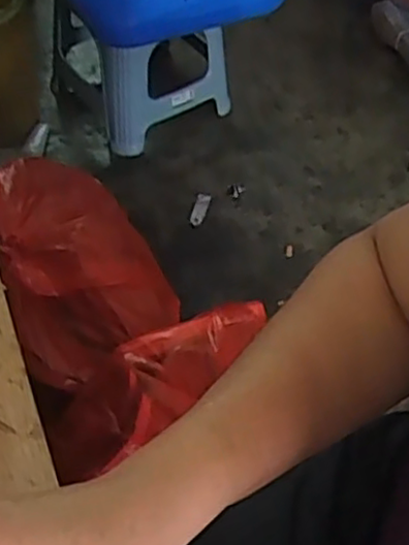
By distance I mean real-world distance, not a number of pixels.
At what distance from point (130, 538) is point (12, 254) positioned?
0.81 m

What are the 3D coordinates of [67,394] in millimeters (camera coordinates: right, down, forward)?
(-187, 169, 978)

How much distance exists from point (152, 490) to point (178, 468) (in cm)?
1.8

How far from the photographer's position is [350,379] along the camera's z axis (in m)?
0.37

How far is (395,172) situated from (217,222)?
42.5 cm

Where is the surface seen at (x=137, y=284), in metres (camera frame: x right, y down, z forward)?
(-0.098, 0.020, 1.067)

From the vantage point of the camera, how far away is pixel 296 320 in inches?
14.84

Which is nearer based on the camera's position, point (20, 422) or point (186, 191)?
point (20, 422)

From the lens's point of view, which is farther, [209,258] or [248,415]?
[209,258]

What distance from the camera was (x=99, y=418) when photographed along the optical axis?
0.88 metres

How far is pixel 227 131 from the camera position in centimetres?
160.0

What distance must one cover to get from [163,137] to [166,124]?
0.03m

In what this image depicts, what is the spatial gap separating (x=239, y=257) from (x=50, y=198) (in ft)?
1.30

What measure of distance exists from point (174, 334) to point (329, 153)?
0.79 metres

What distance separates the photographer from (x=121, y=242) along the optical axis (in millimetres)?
1116

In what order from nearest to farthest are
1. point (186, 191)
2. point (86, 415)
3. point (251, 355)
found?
1. point (251, 355)
2. point (86, 415)
3. point (186, 191)

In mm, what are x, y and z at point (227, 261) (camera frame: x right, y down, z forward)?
(45, -18, 1358)

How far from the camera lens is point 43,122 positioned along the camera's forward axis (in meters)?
1.57

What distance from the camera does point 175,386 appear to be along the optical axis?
0.89 meters

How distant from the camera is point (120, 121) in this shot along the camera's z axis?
1.52 metres

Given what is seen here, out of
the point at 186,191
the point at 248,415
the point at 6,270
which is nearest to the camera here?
the point at 248,415

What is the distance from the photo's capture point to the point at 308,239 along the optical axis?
140.0cm

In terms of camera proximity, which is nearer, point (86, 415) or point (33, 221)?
point (86, 415)
